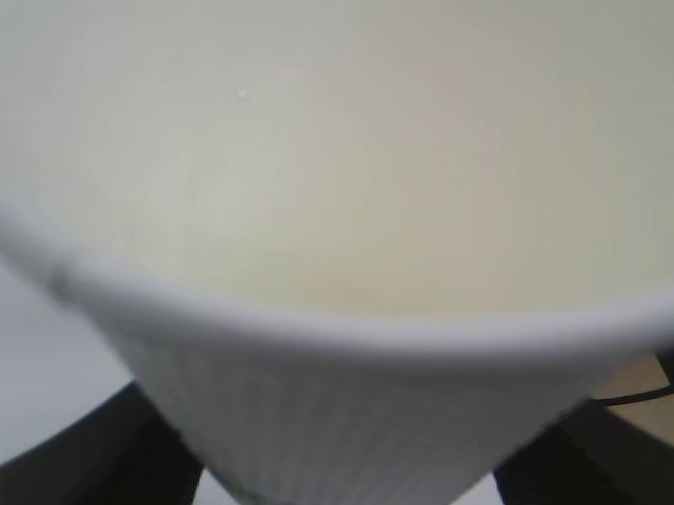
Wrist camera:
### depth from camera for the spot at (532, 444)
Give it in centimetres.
8.6 cm

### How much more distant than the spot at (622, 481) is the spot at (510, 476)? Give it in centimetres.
3.2 cm

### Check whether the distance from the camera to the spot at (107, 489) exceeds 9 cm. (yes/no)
No

